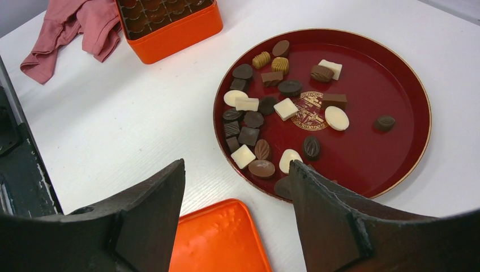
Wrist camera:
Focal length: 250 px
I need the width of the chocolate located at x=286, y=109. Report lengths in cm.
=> 2.9 cm
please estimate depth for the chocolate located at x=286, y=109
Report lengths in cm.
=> 36.5 cm
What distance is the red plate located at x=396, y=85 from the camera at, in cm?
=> 36.9 cm
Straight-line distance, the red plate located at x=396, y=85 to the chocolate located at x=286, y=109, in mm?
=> 173 mm
